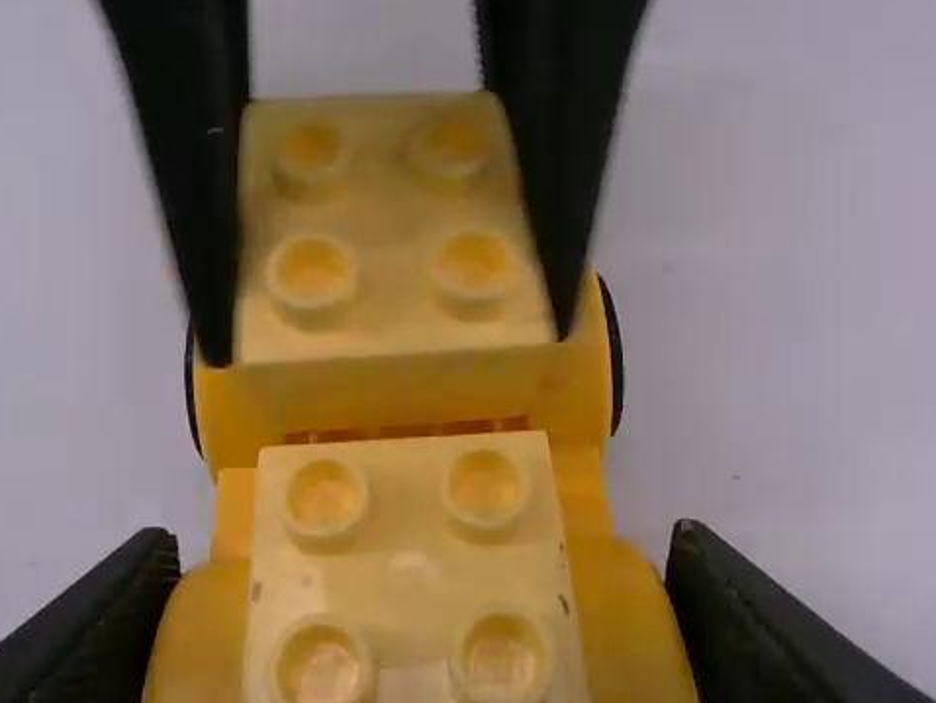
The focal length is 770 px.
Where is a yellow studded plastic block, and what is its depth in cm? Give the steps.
Location: (414, 608)
Opposite edges: (250, 593), (571, 590)
Apparent size = sqrt((571 - 250)^2 + (593 - 590)^2) = 321 px
Real size ≈ 3.1 cm
Depth = focal length * real size / apparent size = 770 * 3.1 / 321 = 7.4 cm
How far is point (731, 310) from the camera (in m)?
0.14
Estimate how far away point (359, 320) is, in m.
0.08
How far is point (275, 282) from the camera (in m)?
0.08
